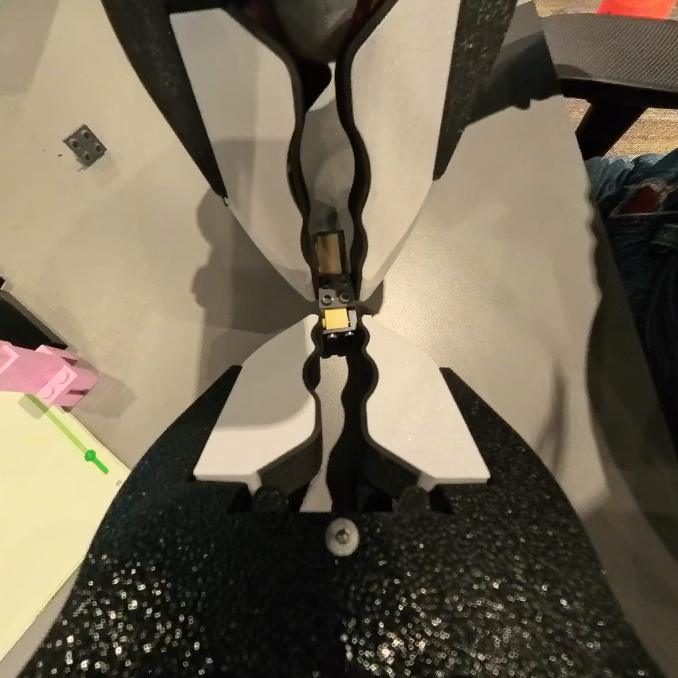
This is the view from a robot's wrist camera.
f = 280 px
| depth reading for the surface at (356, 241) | 0.113 meters |
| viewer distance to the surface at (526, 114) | 0.187 meters |
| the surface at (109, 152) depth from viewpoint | 0.176 meters |
